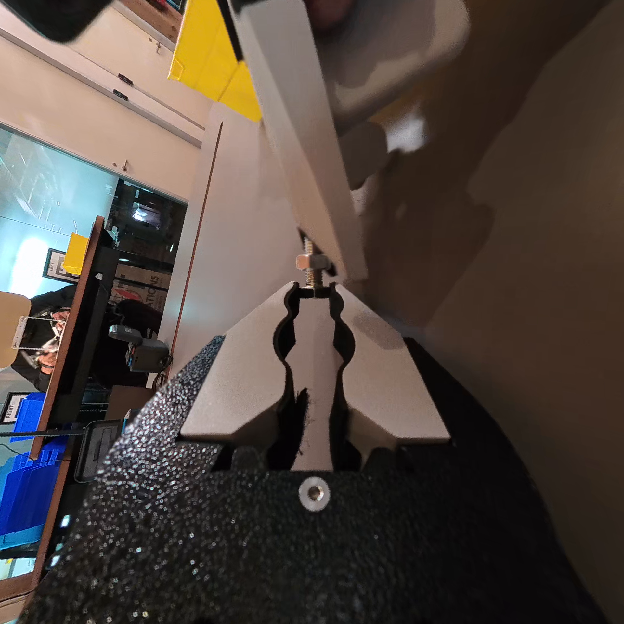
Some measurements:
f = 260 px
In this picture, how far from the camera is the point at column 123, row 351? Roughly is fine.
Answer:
Somewhere near 5 ft.
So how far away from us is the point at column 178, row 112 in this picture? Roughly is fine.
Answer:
The depth is 12 ft.
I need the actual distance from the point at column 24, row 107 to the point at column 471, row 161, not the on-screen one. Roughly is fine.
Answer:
Straight line: 15 ft.
